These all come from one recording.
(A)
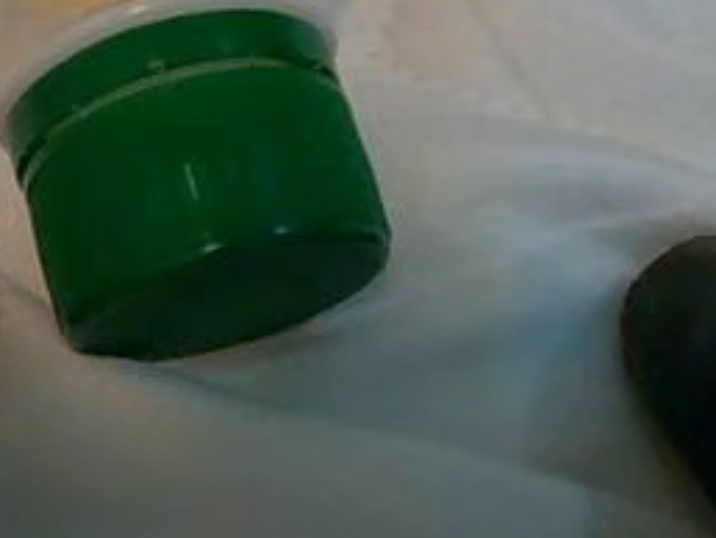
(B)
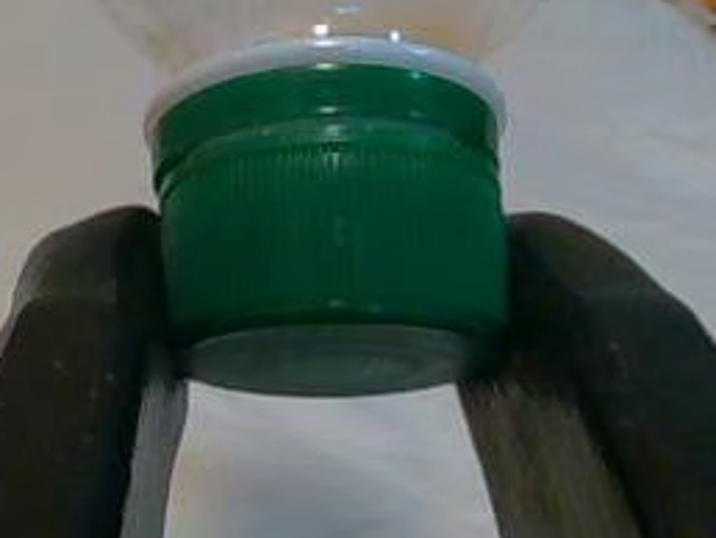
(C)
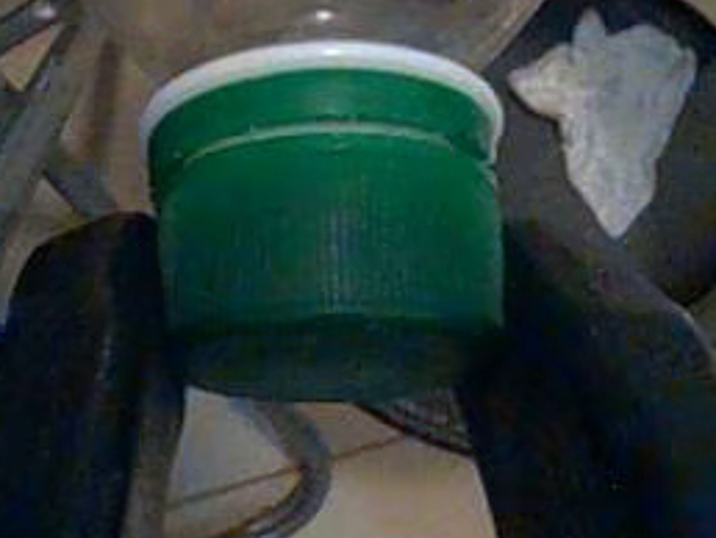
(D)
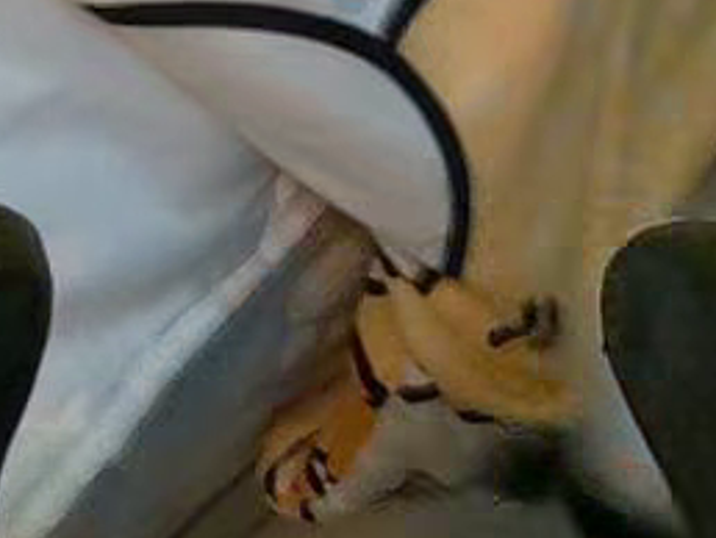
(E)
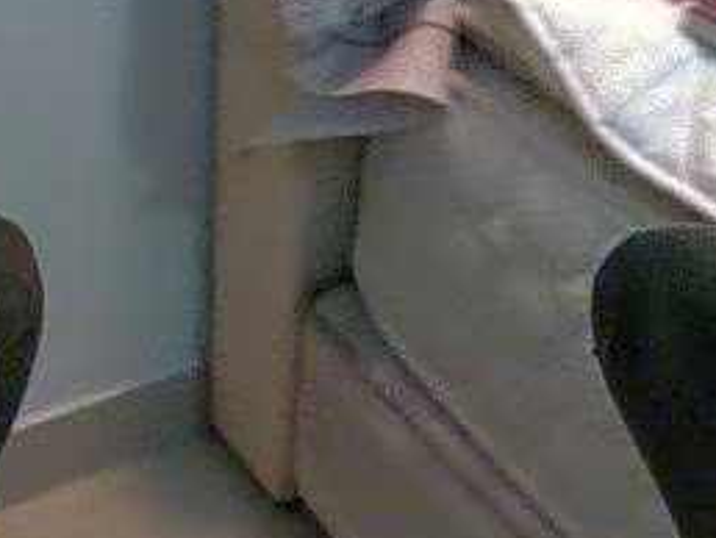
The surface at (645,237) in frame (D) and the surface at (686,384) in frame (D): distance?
approx. 1.5 cm
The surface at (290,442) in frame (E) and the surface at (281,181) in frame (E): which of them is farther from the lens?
the surface at (290,442) in frame (E)
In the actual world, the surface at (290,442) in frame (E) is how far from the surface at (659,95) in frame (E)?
approx. 53.0 cm
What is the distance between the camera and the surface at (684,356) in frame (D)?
approx. 9.6 cm
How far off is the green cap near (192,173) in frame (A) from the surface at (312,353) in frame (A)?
approx. 2.2 cm
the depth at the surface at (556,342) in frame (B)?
approx. 8.3 cm
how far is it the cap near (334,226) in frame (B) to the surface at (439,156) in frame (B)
approx. 1.1 cm
